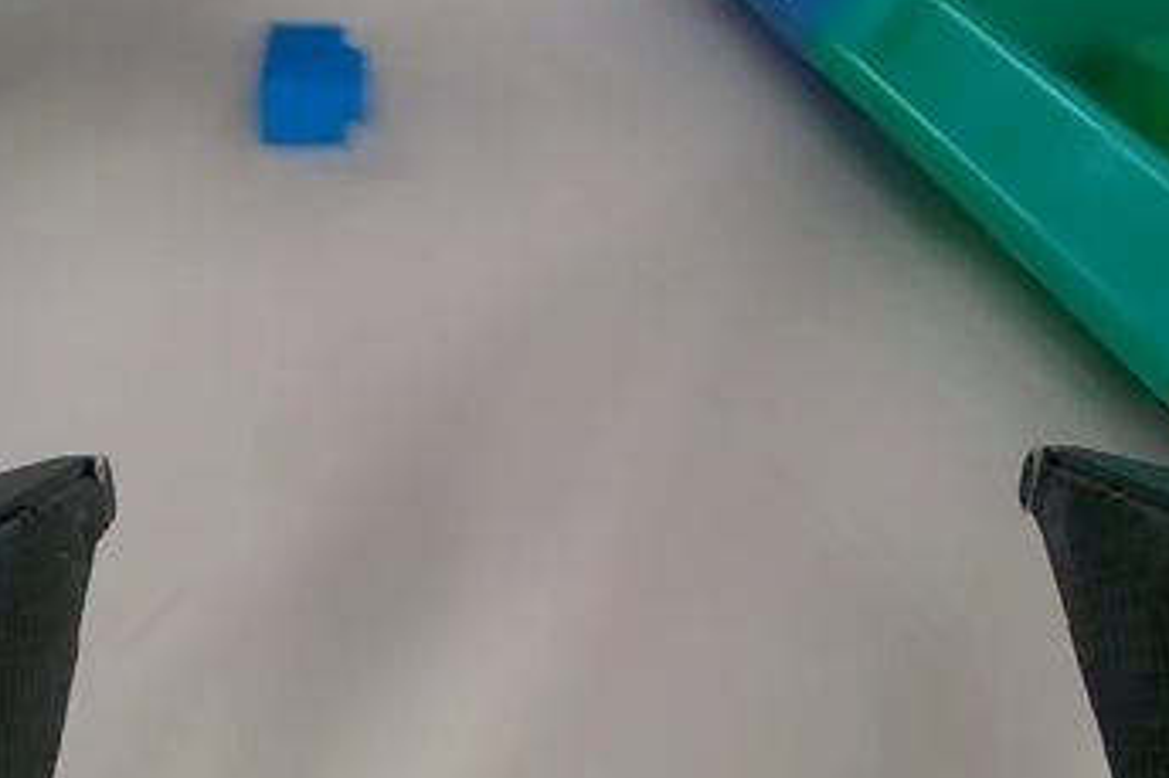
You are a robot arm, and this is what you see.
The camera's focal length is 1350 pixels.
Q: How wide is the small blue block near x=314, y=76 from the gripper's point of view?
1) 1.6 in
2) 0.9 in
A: 2)
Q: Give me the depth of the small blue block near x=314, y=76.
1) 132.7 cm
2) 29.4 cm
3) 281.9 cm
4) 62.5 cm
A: 2)
